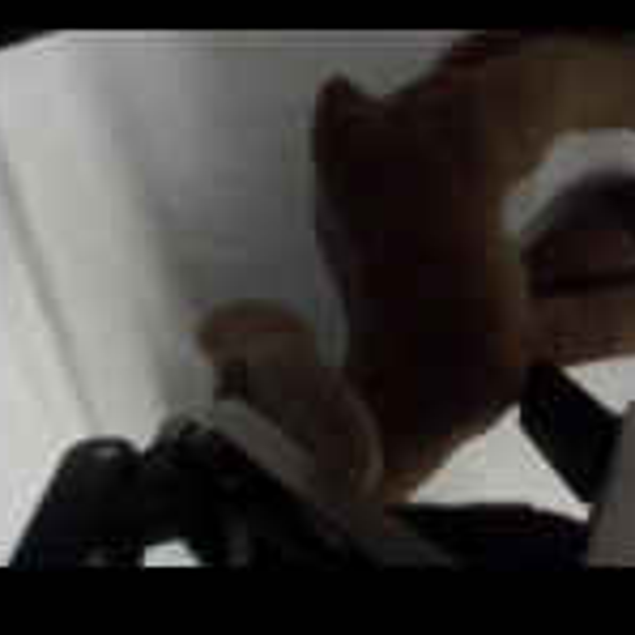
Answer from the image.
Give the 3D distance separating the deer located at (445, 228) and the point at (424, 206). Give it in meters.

Approximately 0.008 m.

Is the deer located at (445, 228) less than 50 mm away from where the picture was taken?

Nope.

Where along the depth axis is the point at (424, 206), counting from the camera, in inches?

Approximately 5.1 in.

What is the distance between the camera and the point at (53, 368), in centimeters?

Approximately 19.3 cm.

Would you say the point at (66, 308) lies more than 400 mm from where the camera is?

Nope.

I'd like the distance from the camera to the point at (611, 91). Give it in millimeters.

Approximately 142 mm.

